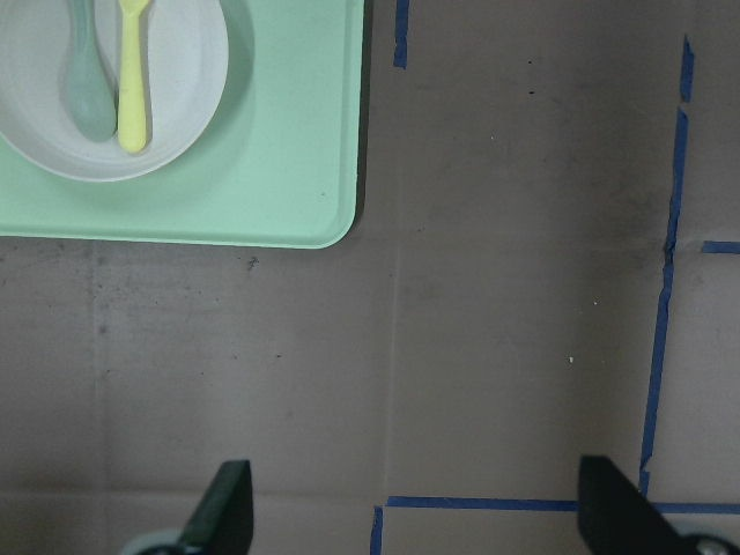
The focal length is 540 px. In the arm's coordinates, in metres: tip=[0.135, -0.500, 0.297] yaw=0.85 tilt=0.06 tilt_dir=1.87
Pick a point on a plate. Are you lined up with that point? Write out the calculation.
Plate: at (186, 39)
Spot straight below the gripper: (379, 328)
Error right in the image ≈ -0.146 m
Error up in the image ≈ 0.235 m
Image right, in the arm's axes = (cos(yaw), sin(yaw)) = (cos(0.85), sin(0.85)) = (0.660, 0.751)
Image up, in the arm's axes = (-sin(yaw), cos(yaw)) = (-0.751, 0.660)
Move = error right × image right + error up × image up = -0.146 × (0.660, 0.751) + 0.235 × (-0.751, 0.660) = (-0.273, 0.045) m
Target = tip + move = (0.135, -0.500) + (-0.273, 0.045) = (-0.138, -0.455) m
Distance to move = √((-0.273)² + 0.045²) = 0.277 m
Lined up (within 0.02 m)? 0.277 ≥ 0.02, so no
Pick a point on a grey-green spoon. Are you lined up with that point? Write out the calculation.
Grey-green spoon: at (90, 103)
Spot straight below the gripper: (379, 328)
Error right in the image ≈ -0.225 m
Error up in the image ≈ 0.187 m
Image right, in the arm's axes = (cos(yaw), sin(yaw)) = (cos(0.85), sin(0.85)) = (0.660, 0.751)
Image up, in the arm's axes = (-sin(yaw), cos(yaw)) = (-0.751, 0.660)
Move = error right × image right + error up × image up = -0.225 × (0.660, 0.751) + 0.187 × (-0.751, 0.660) = (-0.289, -0.046) m
Target = tip + move = (0.135, -0.500) + (-0.289, -0.046) = (-0.154, -0.546) m
Distance to move = √((-0.289)² + (-0.046)²) = 0.293 m
Lined up (within 0.02 m)? 0.293 ≥ 0.02, so no
